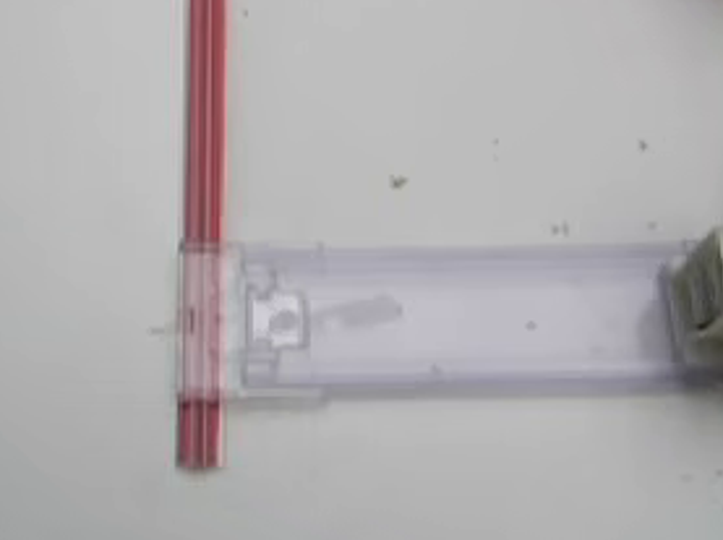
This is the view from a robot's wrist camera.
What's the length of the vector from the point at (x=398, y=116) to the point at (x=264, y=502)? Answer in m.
Approximately 0.105 m.

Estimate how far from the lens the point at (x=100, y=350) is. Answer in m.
0.325 m or so.

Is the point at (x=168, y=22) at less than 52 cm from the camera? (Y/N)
Y

